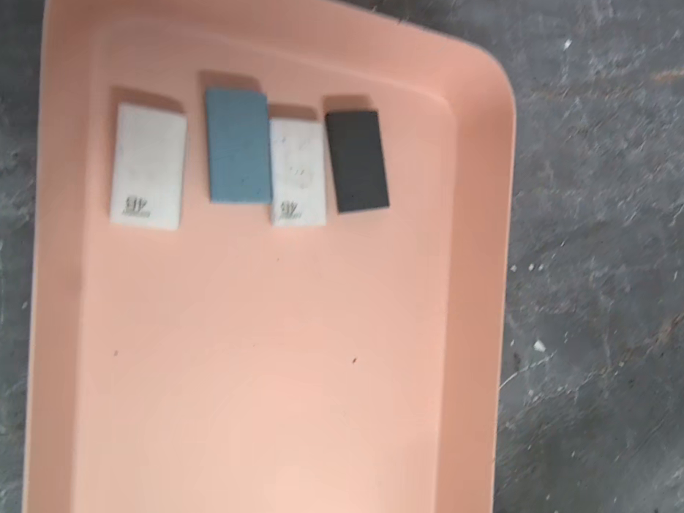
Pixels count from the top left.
Of the two, the white eraser at column 150, row 142 and the dark eraser at column 355, row 136, which is closest to the camera?
1: the dark eraser
2: the white eraser

2

Across, is the blue eraser at column 238, row 111 bigger than 6 centimetres?
1: No
2: Yes

1

What is the depth value of the blue eraser at column 238, row 111?
1: 4 centimetres
2: 21 centimetres
3: 7 centimetres
4: 12 centimetres

2

